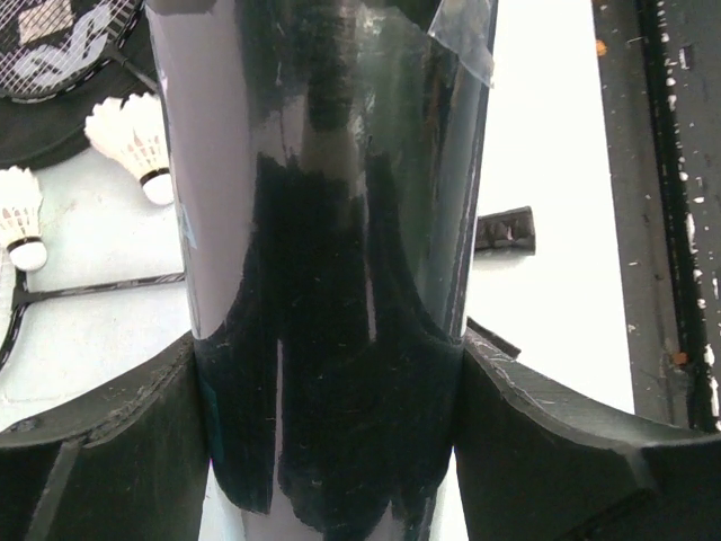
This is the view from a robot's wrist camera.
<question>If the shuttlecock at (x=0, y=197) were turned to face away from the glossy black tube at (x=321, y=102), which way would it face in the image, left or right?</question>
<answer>Left</answer>
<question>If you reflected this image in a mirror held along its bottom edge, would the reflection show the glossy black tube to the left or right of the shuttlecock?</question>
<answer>Right</answer>
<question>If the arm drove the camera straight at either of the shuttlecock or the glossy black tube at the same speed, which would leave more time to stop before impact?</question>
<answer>The shuttlecock</answer>
